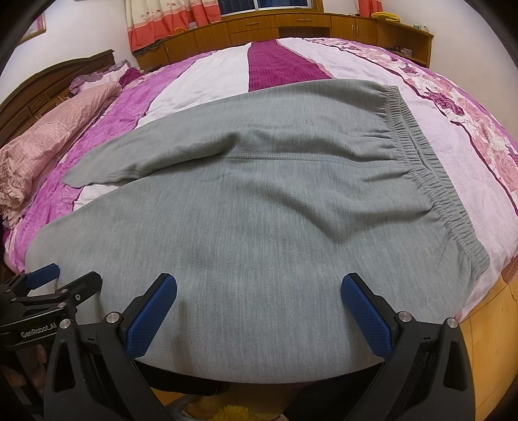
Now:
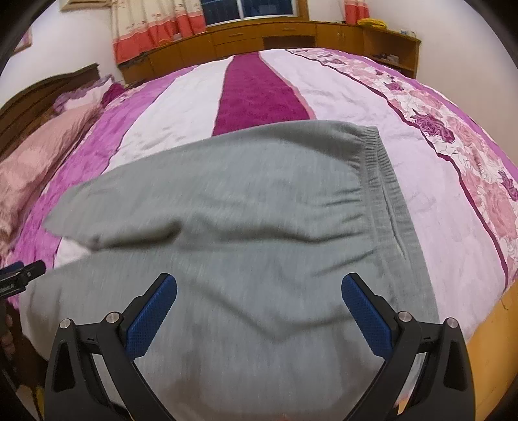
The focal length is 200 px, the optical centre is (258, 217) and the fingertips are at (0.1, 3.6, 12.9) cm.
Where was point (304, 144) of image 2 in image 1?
[336, 98]
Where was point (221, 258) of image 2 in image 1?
[278, 165]
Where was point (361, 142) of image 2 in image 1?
[385, 96]
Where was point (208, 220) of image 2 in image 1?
[265, 134]
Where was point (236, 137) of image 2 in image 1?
[275, 91]
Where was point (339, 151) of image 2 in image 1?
[367, 104]
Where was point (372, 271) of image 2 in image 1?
[411, 184]
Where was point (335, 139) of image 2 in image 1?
[364, 93]
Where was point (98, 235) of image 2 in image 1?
[135, 163]
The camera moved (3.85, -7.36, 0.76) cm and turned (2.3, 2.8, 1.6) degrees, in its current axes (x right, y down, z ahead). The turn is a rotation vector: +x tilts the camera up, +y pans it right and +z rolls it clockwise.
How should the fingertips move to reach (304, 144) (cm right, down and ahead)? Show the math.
Same point in image 1: (336, 98)
Lens distortion: too large to triangulate
Estimated depth ≈ 24.4 cm
Right of the camera ≈ 6.0 cm
Down from the camera ≈ -9.6 cm
From the fingertips = (right, down, depth) − fingertips = (6.0, -9.6, 24.4) − (0.1, 3.6, 12.9) = (5.9, -13.2, 11.5) cm
If I closed now, would that point be between the fingertips? no
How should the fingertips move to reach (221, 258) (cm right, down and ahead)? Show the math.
Same point in image 1: (278, 165)
Lens distortion: small
With the camera's turn undone = (278, 165) rotated by (-2.3, -2.8, -1.6) degrees = (267, 173)
Shift in y = 173 − 258 = -85 px
Pixels from centre = 173 − 217 = -44 px
Depth = (focal length × move down − pixels from centre × move ahead) ÷ shift = (200 × (-7.36) − (-44) × 0.76) ÷ (-85) = (-1472 − (-33.44)) ÷ (-85) = -1438.56 ÷ (-85) = 16.9 cm
Right of the camera = (x − centre x) × depth ÷ focal length = (221 − 258) × 16.9 ÷ 200 = -3.1 cm
Down from the camera = (y − centre y) × depth ÷ focal length = (258 − 217) × 16.9 ÷ 200 = 3.5 cm
From the fingertips = (right, down, depth) − fingertips = (-3.1, 3.5, 16.9) − (0.1, 3.6, 12.9) = (-3.2, -0.1, 4.0) cm
If I closed now, would that point be between the fingertips? no
